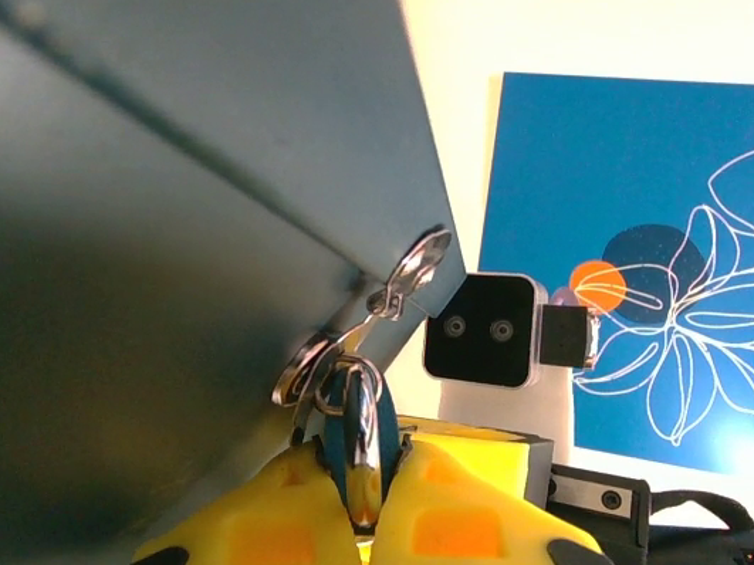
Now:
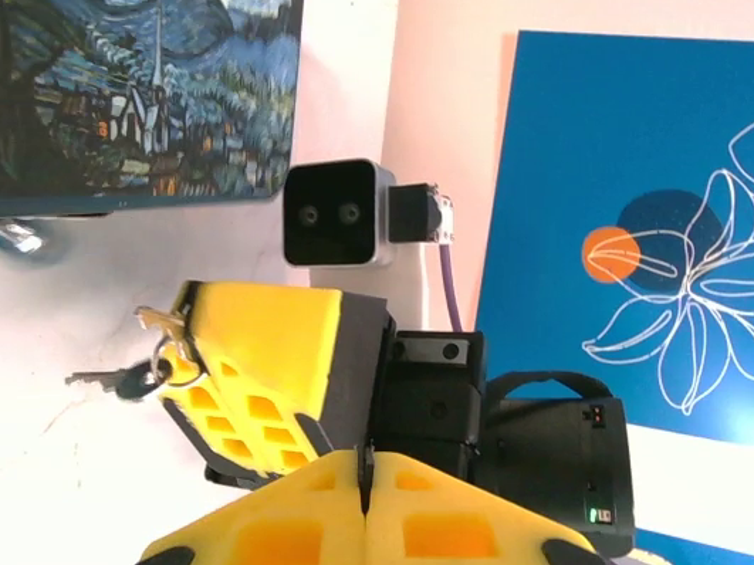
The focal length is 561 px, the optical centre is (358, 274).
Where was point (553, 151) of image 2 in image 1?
[539, 187]
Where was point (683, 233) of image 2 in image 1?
[667, 267]
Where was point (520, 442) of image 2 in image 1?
moved
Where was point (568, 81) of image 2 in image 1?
[552, 120]
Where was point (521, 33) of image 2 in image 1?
[506, 75]
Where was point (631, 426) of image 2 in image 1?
[621, 457]
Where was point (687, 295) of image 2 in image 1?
[673, 328]
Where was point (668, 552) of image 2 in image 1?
out of view
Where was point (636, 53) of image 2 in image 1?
[617, 93]
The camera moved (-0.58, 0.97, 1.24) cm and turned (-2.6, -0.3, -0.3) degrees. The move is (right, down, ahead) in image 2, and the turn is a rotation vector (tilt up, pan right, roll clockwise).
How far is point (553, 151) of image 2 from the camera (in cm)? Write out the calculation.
Same point in image 1: (539, 187)
Lens distortion: small
Corrected for the turn = (539, 187) rotated by (2.6, 0.3, 0.3) degrees = (544, 162)
Disparity in y = 162 - 151 = 11 px
Pixels from centre = 162 - 274 = -112 px
Depth = (focal length × move down - pixels from centre × move ahead) / disparity = (561 × 0.97 - (-112) × 1.24) / 11 = (544.17 - (-138.88)) / 11 = 683.05 / 11 = 62.1 cm
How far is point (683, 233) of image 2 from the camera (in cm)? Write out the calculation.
Same point in image 1: (667, 267)
Lens distortion: small
Corrected for the turn = (667, 267) rotated by (2.6, 0.3, 0.3) degrees = (671, 243)
Disparity in x = 671 - 683 = -12 px
Pixels from centre = 671 - 358 = 313 px
Depth = (focal length × move right - pixels from centre × move ahead) / disparity = (561 × (-0.58) - 313 × 1.24) / (-12) = (-325.38 - 388.12) / (-12) = -713.5 / (-12) = 59.5 cm
